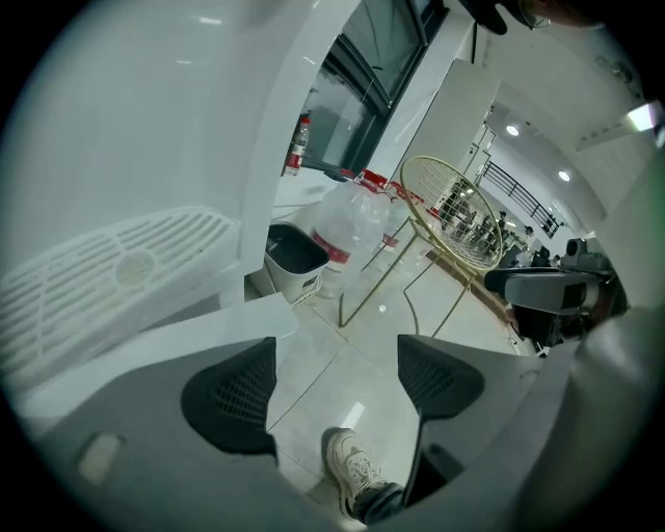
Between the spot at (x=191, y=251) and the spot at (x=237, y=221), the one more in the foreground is the spot at (x=191, y=251).
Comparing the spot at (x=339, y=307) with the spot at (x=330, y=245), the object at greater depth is the spot at (x=339, y=307).
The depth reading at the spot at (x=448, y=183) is 0.965 m.
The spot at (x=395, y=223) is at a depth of 0.852 m.
